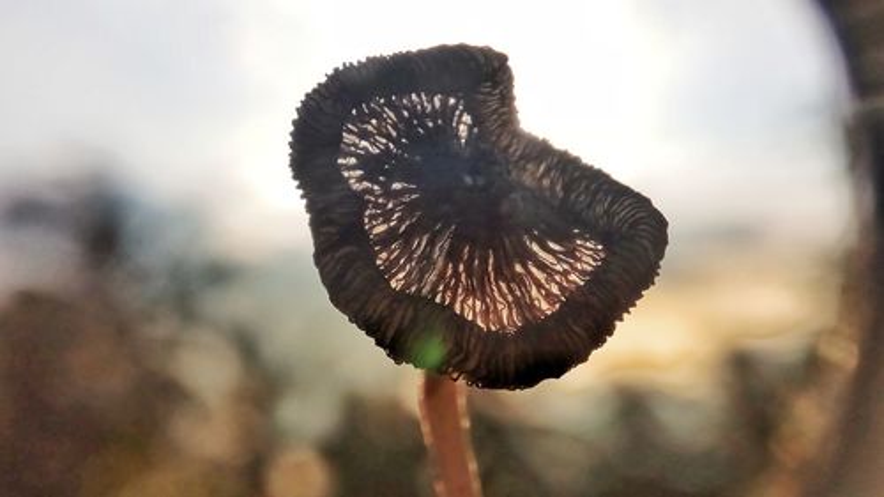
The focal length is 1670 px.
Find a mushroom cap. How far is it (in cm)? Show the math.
Position in the image: (464, 221)
Endpoints: (308, 94), (609, 335)
Size in the image = √((609 - 308)² + (335 - 94)²) = 386 px
Physical size ≈ 2.4 cm
Depth = focal length · physical size / size in the image = 1670 · 2.4 / 386 = 10.4 cm
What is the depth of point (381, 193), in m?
0.104
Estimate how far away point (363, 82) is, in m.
0.104
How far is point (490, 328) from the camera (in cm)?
10.1
